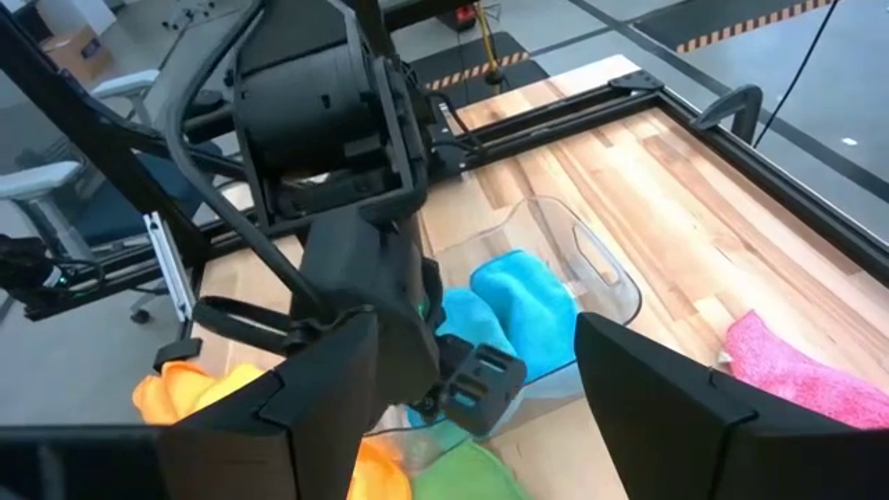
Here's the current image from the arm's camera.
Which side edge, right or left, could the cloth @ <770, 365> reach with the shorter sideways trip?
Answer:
Right
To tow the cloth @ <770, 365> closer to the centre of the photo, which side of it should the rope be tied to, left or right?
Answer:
Left
